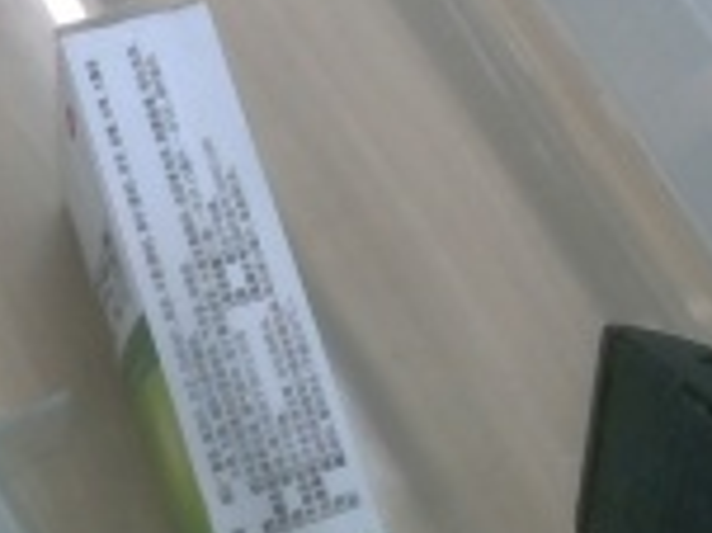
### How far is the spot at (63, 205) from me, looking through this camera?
About 0.262 metres.

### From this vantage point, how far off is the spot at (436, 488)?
About 0.272 metres.

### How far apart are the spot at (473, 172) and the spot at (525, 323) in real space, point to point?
About 0.044 metres.

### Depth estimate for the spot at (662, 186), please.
About 0.312 metres.

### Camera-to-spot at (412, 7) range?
About 0.303 metres.

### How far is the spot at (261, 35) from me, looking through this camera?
About 0.288 metres.

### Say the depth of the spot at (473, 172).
About 0.296 metres.

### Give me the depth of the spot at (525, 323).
About 0.290 metres.

